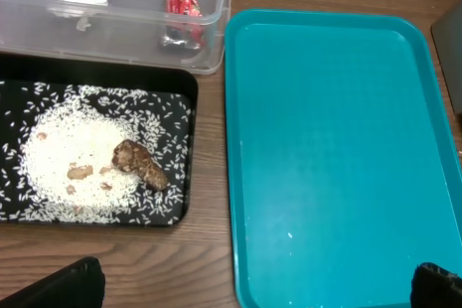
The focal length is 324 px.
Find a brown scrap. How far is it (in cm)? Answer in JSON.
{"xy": [140, 162], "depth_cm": 34.5}
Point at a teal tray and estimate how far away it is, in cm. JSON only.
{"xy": [338, 181], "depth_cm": 40.3}
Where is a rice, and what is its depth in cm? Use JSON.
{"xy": [71, 165], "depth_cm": 35.7}
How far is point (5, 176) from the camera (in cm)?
34.5
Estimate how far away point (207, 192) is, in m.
0.377
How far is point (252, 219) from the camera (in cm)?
37.2
